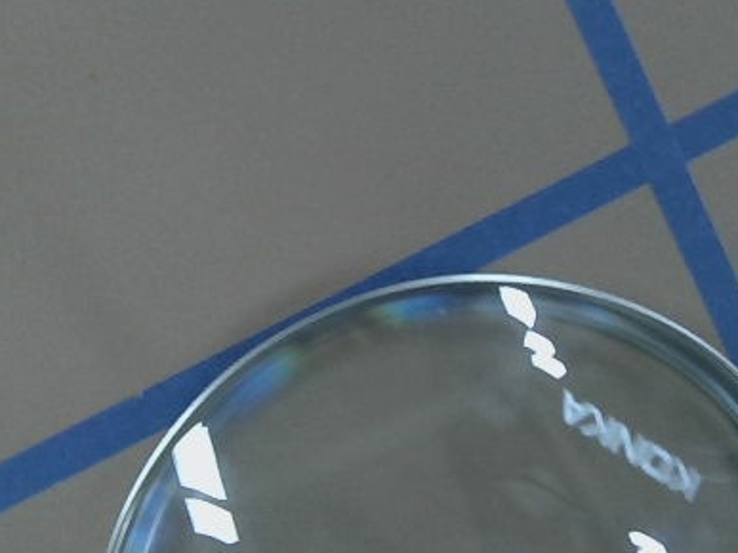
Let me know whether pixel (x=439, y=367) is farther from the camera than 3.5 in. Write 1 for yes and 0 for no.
1

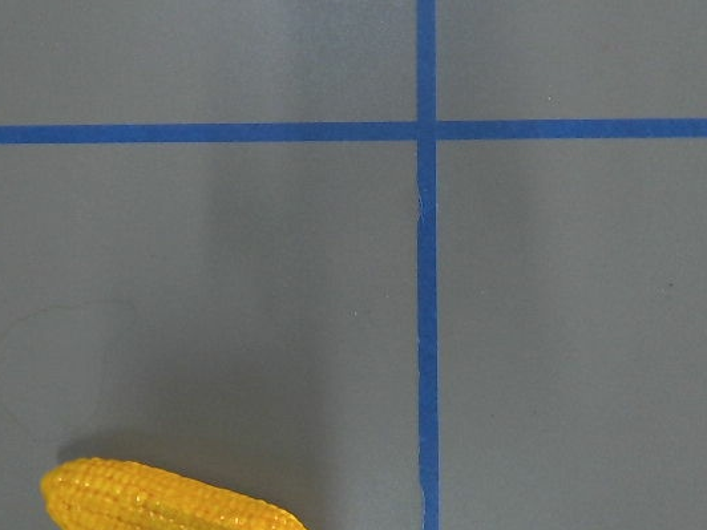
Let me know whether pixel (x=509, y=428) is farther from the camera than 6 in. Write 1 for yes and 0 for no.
1

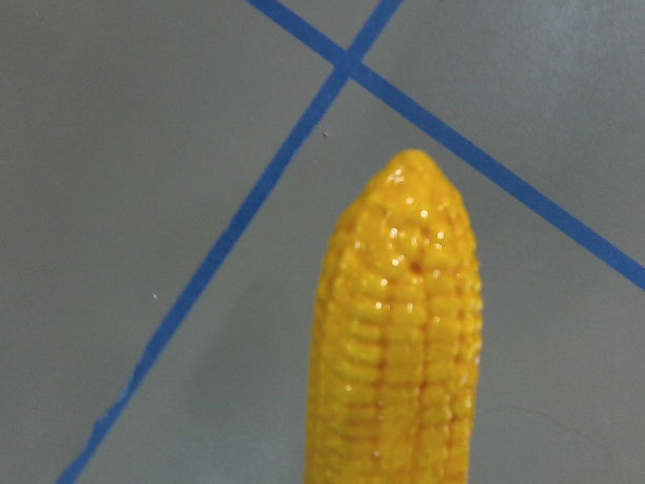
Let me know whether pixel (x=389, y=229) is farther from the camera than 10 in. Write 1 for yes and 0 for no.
0

